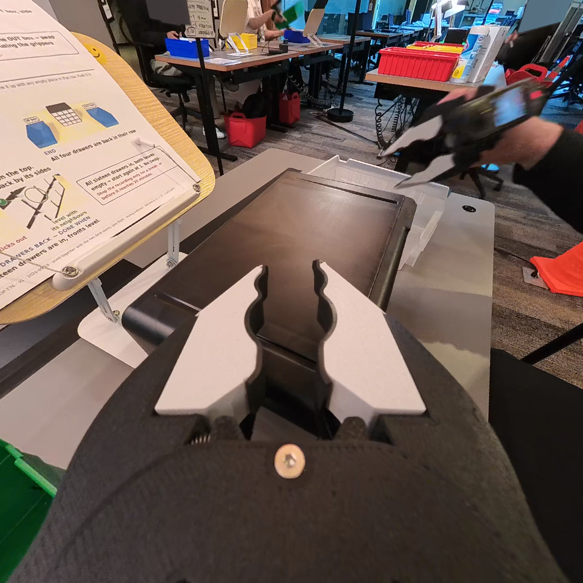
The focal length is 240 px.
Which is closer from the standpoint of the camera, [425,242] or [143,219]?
[143,219]

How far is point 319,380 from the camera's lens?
2.92 inches

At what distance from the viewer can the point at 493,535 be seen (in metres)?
0.04

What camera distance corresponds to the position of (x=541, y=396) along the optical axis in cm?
36.2

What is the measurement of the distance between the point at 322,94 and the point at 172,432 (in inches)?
206.34

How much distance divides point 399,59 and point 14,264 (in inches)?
77.44

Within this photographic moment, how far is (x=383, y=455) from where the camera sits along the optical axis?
0.164 ft

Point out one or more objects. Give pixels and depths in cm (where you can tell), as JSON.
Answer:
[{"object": "cabinet", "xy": [302, 233], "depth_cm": 22.3}, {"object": "clear bin", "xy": [422, 202]}, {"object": "instruction board", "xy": [94, 151], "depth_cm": 28.9}, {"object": "desk", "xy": [448, 315], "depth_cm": 43.5}]

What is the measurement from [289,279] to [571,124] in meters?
6.12

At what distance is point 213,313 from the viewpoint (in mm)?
94

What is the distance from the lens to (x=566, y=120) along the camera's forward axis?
386.2cm

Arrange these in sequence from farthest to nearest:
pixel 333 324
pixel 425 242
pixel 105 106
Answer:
pixel 425 242, pixel 105 106, pixel 333 324

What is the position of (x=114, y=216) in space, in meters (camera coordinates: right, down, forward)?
(-0.206, -0.087, 0.284)

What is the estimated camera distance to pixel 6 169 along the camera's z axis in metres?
0.23

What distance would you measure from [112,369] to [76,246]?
192 millimetres

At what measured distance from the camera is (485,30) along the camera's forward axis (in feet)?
3.99

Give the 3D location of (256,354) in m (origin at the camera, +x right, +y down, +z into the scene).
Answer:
(-0.011, 0.020, 0.077)

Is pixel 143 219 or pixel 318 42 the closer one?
pixel 143 219
